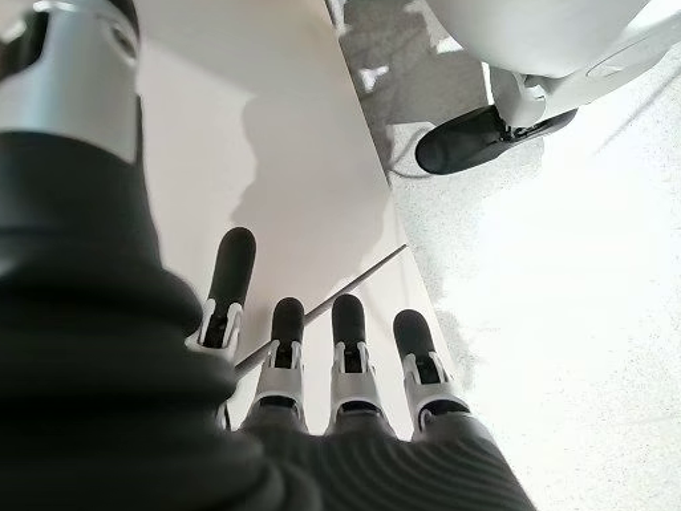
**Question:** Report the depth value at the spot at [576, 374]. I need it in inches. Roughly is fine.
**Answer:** about 23 in

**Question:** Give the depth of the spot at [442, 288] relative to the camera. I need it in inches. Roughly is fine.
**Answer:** about 24 in

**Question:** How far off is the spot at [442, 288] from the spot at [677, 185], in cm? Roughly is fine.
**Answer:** about 28 cm

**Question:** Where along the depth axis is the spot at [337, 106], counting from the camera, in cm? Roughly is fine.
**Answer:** about 41 cm

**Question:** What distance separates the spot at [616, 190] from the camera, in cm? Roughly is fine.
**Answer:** about 52 cm

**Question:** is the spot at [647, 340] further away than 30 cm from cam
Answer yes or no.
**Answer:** yes

